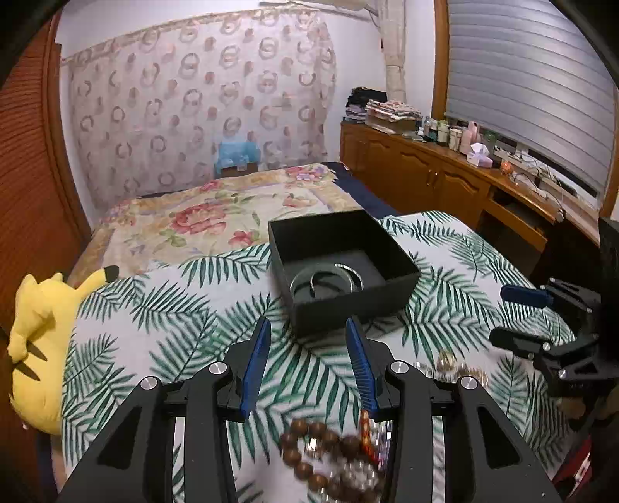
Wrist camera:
Operator: Along the viewing direction, how far away is the square black cardboard box at 341,266?
Robot: 29.5 cm
Operator: Could you figure out which of the surface at 397,123 and the surface at 406,250 is farther away?
Robot: the surface at 397,123
Operator: Give me the range from the camera to the surface at 351,70.
Robot: 162.1 cm
Operator: For my depth test, please say which of the surface at 294,184 and the surface at 156,286 is the farther object.
Robot: the surface at 294,184
